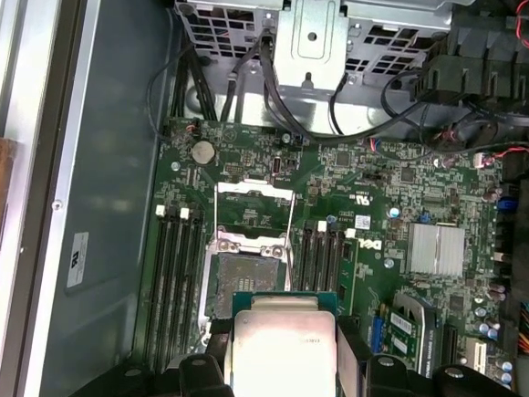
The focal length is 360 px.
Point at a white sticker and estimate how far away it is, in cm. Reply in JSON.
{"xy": [79, 241], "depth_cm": 20.3}
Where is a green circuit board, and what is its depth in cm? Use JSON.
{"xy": [351, 191], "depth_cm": 31.7}
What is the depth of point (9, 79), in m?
0.346
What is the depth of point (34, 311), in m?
0.164
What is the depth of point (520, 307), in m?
0.287
